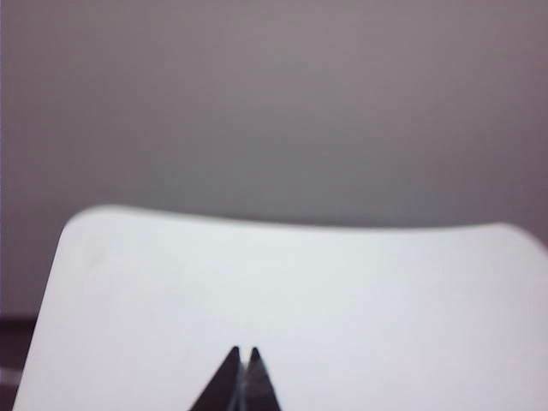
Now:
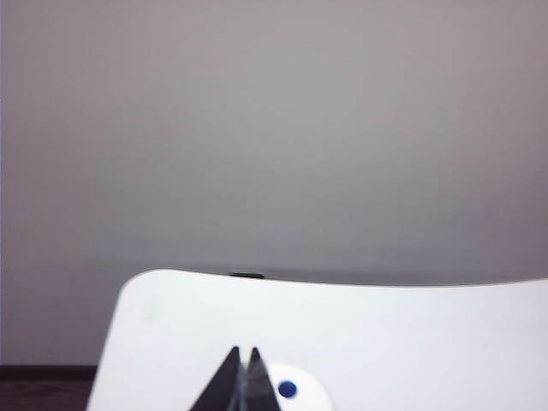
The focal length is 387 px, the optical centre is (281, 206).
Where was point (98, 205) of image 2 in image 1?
[34, 135]
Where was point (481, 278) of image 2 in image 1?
[430, 223]
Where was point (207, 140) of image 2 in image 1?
[159, 66]
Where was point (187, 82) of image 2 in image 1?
out of view
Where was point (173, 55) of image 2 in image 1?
out of view
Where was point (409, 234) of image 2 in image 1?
[367, 178]
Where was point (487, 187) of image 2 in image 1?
[445, 134]
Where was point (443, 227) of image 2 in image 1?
[400, 172]
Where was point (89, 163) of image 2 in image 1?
[21, 85]
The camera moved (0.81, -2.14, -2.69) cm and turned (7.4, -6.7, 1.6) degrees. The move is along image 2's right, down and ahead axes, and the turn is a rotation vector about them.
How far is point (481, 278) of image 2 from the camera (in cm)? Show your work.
In image 1: (430, 223)
Lens distortion: small
With the camera's turn undone = (430, 223) rotated by (-7.4, 6.7, -1.6) degrees = (488, 271)
Disparity in x = 488 - 481 = 7 px, too small to triangulate
Depth by eye ≈ 101.1 cm
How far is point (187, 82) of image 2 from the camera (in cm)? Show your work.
In image 1: out of view, so can't triangulate
Depth by eye ≈ 70.2 cm
